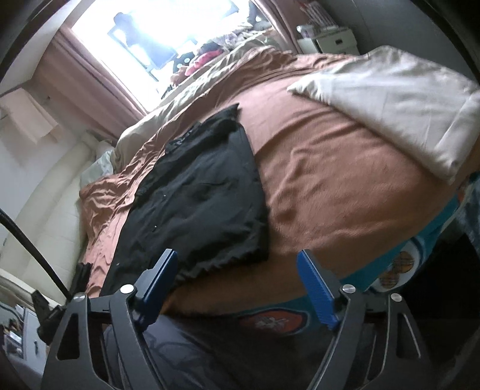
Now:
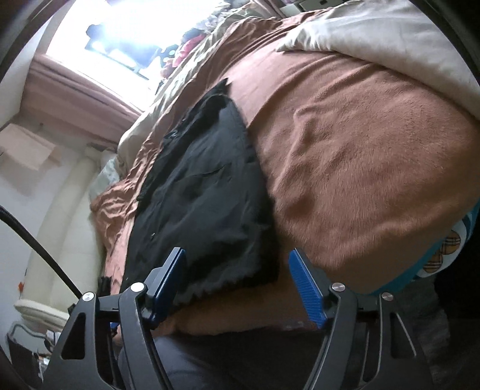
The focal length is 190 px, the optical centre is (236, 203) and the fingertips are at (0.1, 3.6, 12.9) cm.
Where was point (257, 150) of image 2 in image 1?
[260, 173]
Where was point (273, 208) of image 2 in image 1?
[269, 214]
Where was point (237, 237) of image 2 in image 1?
[242, 229]
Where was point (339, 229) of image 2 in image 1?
[310, 231]
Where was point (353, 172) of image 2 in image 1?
[324, 197]
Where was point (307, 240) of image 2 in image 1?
[288, 236]
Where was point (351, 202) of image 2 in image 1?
[320, 216]
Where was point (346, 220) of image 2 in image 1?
[315, 226]
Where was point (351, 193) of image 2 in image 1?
[321, 210]
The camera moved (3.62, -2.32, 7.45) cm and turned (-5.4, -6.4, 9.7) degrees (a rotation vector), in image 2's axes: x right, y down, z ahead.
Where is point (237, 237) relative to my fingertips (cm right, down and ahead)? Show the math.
Match in image 1: (242, 229)
Lens distortion: small
With the camera's turn undone = (242, 229) rotated by (5.4, 6.4, -9.7) degrees = (266, 208)
Disparity in x = 266 - 237 = 29 px
Pixels from centre = 266 - 236 = 30 px
Depth = (focal length × move right - pixels from centre × move ahead) / disparity = (190 × 3.62 - 30 × 7.45) / 29 = (687.8 - 223.5) / 29 = 464.3 / 29 = 16.0 cm
Right of the camera = (x - centre x) × depth / focal length = (237 - 236) × 16.0 / 190 = 0.1 cm
Down from the camera = (y - centre y) × depth / focal length = (237 - 203) × 16.0 / 190 = 2.9 cm
From the fingertips = (right, down, depth) - fingertips = (0.1, 2.9, 16.0) - (0.1, 3.6, 12.9) = (0.0, -0.7, 3.1) cm
Would closing now pinch that exact spot? no
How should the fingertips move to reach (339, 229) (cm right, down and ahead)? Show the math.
Match in image 1: (310, 231)
Lens distortion: large, but it has little effect on this depth
With the camera's turn undone = (310, 231) rotated by (5.4, 6.4, -9.7) degrees = (337, 199)
Disparity in y = 199 - 229 = -30 px
Pixels from centre = 199 - 203 = -4 px
Depth = (focal length × move down - pixels from centre × move ahead) / disparity = (190 × (-2.32) - (-4) × 7.45) / (-30) = (-440.8 - (-29.8)) / (-30) = -411 / (-30) = 13.7 cm
Right of the camera ≈ 8.4 cm
Down from the camera ≈ 2.0 cm
From the fingertips = (right, down, depth) - fingertips = (8.4, 2.0, 13.7) - (0.1, 3.6, 12.9) = (8.3, -1.6, 0.8) cm
Would closing now pinch that exact spot? no
